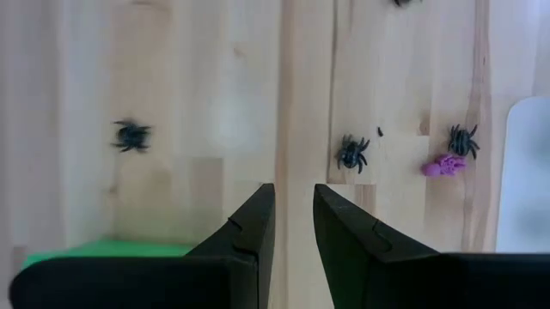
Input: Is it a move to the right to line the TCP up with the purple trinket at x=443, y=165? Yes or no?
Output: yes
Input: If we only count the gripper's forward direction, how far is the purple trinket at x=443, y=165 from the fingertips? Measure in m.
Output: 0.114
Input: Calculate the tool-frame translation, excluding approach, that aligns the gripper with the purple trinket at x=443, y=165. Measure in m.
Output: right 0.131 and down 0.034
